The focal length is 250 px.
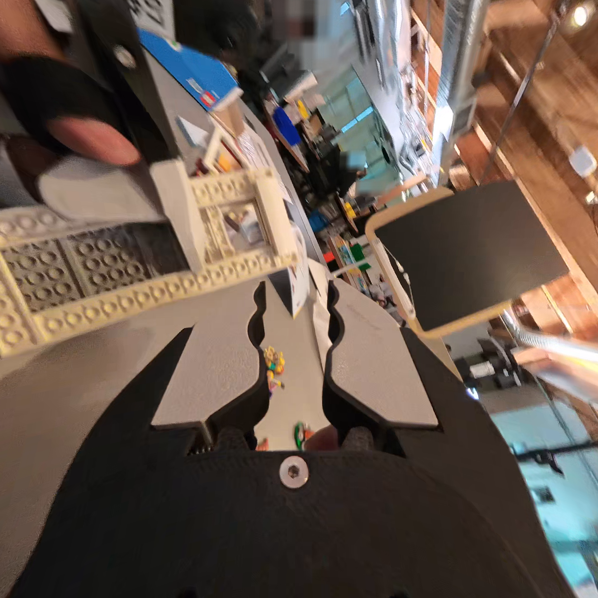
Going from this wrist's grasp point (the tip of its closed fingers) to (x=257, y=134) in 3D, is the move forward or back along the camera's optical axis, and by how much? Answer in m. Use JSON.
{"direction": "forward", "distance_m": 0.581}

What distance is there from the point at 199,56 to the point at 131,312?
1.549ft

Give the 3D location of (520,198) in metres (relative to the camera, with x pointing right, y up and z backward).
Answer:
(0.569, 0.258, -0.643)

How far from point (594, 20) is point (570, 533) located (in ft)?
25.636

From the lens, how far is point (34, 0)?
9.5cm

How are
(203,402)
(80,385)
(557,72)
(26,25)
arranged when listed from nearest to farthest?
(203,402) < (26,25) < (80,385) < (557,72)

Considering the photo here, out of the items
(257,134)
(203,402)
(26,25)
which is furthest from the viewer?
(257,134)

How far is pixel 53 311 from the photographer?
11.4 cm

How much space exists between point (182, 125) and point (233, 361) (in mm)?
411

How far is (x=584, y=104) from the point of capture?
2528 mm

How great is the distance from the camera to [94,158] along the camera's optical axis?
10.6 cm

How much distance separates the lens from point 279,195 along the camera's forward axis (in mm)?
166

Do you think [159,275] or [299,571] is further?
[159,275]

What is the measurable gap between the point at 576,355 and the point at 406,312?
4.879 meters

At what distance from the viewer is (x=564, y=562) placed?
452.8 cm

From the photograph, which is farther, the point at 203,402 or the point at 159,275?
the point at 159,275

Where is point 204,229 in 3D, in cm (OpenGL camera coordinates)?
(-5.9, 4.3, -15.6)

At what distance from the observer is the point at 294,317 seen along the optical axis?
1.345 feet

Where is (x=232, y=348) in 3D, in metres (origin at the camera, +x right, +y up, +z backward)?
(-0.022, -0.017, -0.084)

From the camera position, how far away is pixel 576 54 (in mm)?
2555

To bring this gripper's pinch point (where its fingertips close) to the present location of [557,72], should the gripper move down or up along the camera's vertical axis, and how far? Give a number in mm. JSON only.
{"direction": "up", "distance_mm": 2364}

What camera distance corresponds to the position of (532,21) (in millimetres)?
2710

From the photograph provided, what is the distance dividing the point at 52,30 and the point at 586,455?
8.234 meters

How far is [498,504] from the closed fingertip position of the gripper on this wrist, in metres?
0.114

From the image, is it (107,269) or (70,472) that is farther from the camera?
(107,269)

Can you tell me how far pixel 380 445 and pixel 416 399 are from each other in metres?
0.015

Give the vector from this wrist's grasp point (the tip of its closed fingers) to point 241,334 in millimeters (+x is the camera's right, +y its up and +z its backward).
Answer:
(-20, -21, 54)
